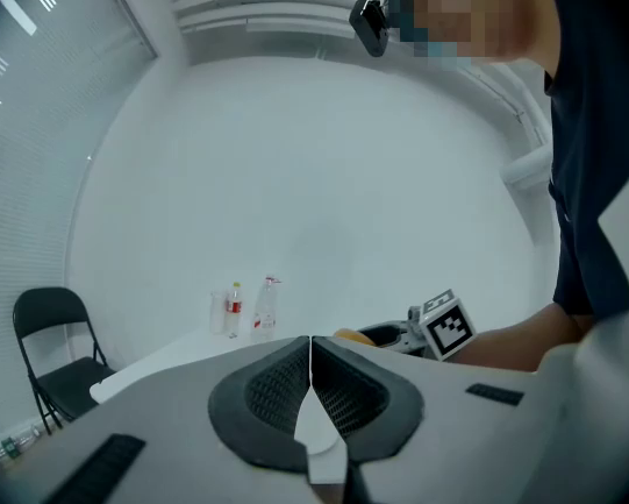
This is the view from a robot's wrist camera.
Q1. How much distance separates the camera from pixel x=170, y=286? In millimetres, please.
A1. Somewhere near 729 millimetres.

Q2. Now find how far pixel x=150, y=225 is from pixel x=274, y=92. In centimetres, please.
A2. Somewhere around 113.5 centimetres.

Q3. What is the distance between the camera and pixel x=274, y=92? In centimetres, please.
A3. Roughly 90.7 centimetres from the viewpoint.

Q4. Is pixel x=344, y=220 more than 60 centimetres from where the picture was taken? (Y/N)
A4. Y

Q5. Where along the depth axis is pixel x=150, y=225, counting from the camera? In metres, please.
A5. That's 0.753 metres.

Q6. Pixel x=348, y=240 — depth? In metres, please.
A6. Roughly 0.825 metres.

